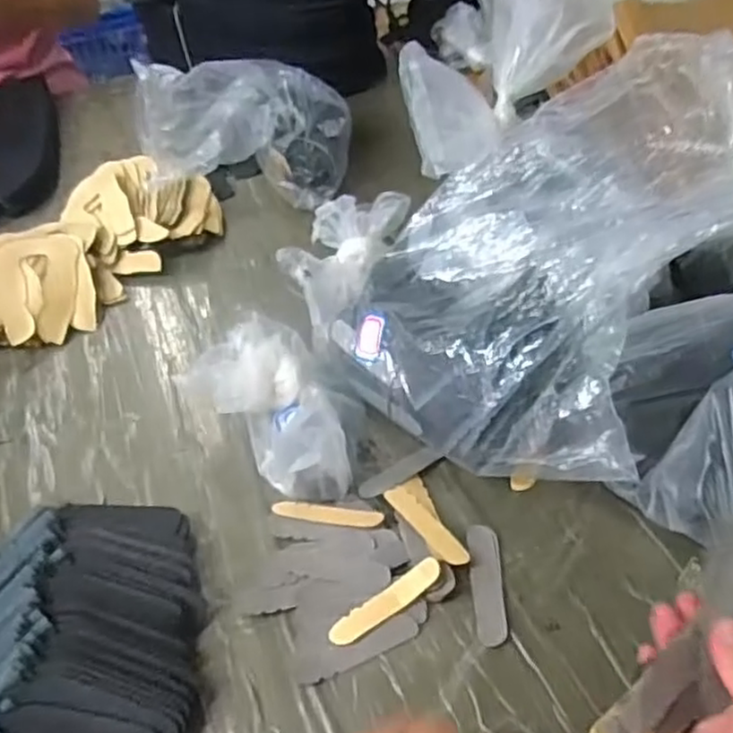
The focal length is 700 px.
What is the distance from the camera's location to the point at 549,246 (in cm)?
53.6

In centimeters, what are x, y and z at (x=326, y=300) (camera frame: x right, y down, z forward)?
(-3.5, -5.8, 61.7)

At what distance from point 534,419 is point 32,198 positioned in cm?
68.8

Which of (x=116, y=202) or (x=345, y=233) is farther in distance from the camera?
(x=116, y=202)

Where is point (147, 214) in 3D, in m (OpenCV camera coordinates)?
(-0.239, -0.166, 0.768)

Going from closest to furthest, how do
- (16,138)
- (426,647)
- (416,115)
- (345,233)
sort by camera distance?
(426,647) → (416,115) → (345,233) → (16,138)

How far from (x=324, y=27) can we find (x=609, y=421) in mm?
715

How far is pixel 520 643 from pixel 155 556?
10.02 inches

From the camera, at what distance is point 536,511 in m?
0.507

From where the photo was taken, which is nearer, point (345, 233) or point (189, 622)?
point (189, 622)

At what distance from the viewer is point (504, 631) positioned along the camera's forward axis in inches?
17.62

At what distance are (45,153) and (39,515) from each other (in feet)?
1.834

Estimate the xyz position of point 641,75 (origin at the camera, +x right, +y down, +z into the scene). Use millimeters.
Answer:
(206, -218, 529)

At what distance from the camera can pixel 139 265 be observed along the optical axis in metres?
0.743

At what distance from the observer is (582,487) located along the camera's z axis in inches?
20.36

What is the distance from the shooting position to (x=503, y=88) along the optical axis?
0.609m

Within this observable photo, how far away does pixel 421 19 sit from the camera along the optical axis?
110.8cm

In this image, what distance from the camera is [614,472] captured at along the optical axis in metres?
0.466

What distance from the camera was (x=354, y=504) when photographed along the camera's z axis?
529 millimetres

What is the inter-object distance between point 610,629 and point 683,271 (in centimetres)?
33.5

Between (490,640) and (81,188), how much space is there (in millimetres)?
707

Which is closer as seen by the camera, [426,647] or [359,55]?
[426,647]

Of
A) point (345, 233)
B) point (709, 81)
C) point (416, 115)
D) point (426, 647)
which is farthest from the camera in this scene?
point (345, 233)
